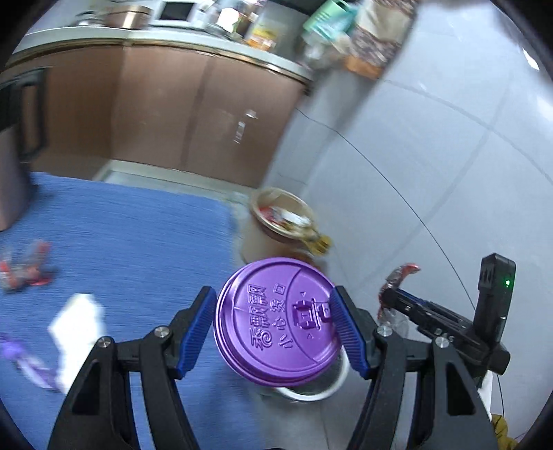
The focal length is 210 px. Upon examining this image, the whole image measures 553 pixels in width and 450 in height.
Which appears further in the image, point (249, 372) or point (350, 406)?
point (350, 406)

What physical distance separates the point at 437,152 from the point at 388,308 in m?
0.429

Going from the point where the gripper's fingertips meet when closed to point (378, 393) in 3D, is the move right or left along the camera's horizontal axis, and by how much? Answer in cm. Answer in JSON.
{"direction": "right", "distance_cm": 3.2}

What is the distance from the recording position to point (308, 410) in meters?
0.539

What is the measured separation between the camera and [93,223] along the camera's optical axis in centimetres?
23.7

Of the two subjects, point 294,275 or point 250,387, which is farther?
point 250,387

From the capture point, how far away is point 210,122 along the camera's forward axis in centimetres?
88.0

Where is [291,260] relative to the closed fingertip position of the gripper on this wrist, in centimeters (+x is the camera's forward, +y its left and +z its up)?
(0.4, -1.2, 1.7)

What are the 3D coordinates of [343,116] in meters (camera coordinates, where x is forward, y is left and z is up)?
(0.771, -0.299, 0.493)

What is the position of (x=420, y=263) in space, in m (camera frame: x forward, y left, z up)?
(0.404, -0.340, -0.071)

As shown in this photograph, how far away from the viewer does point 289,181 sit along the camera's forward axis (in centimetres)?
100.2

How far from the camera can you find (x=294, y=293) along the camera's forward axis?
122mm

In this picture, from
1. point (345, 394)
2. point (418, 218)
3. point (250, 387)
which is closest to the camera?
point (250, 387)

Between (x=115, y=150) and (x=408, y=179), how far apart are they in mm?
1309

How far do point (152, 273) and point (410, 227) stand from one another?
54.0 centimetres

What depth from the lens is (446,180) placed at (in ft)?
1.161

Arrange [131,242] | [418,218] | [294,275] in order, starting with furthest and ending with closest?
[418,218] → [131,242] → [294,275]

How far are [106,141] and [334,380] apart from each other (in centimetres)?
134.1

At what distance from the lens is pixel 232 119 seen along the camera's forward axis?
0.889 m

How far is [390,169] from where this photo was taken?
1.729ft

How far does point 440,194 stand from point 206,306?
513 millimetres

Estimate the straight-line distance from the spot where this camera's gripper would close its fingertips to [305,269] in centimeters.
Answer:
2.4

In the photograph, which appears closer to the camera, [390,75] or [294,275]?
[294,275]

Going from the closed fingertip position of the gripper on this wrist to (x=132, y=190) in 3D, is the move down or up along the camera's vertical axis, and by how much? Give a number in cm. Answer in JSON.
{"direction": "up", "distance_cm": 11.2}

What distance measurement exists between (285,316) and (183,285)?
7.10 inches

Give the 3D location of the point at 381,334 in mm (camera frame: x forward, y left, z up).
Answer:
(71, -44, -41)

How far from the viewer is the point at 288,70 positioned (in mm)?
738
